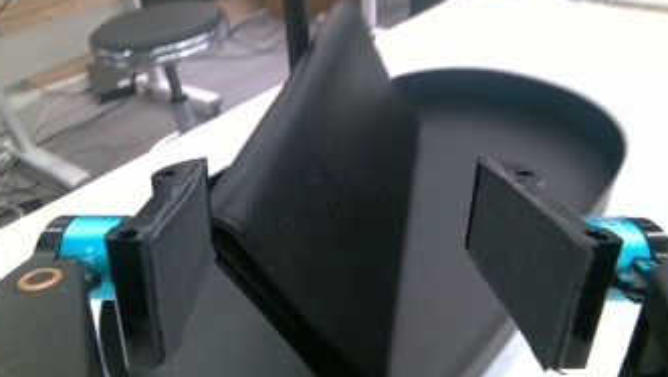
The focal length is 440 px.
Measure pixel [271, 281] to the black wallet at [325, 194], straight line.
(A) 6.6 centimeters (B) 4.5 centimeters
(B) 4.5 centimeters
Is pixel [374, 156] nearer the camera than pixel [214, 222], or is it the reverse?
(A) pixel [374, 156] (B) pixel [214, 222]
(B) pixel [214, 222]
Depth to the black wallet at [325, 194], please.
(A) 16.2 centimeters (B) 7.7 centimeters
(A) 16.2 centimeters
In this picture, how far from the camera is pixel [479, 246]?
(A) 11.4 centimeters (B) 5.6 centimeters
(A) 11.4 centimeters
